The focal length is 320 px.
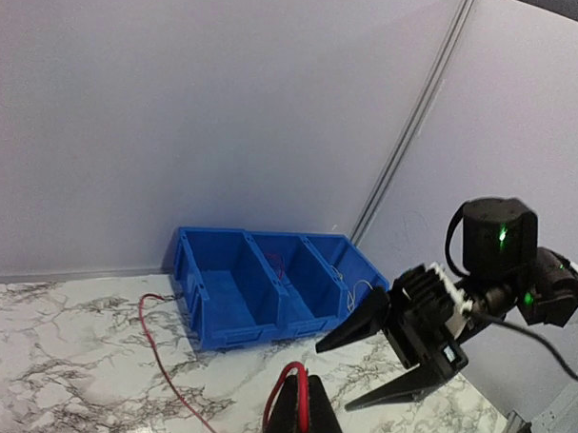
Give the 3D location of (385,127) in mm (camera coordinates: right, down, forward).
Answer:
(260, -242, 826)

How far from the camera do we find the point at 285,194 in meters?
0.764

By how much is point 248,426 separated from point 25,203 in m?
0.525

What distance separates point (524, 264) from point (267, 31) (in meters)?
0.529

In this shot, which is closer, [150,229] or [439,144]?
[150,229]

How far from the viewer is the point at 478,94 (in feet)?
2.347

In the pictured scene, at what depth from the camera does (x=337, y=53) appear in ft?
2.015

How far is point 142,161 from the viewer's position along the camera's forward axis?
0.524 m

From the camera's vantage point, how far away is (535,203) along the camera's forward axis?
610 mm

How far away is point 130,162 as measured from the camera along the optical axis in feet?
1.681

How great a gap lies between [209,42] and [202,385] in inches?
22.18

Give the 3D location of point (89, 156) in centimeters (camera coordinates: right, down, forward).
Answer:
(-33.4, -10.1, 46.4)

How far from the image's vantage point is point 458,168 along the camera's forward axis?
2.545 feet

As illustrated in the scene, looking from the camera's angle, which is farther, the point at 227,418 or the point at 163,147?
the point at 163,147

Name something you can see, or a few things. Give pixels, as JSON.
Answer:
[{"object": "red cable", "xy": [293, 364]}]

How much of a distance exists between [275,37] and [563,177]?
701 millimetres

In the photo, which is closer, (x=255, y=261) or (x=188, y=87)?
(x=188, y=87)

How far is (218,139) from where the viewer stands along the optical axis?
58.7 cm
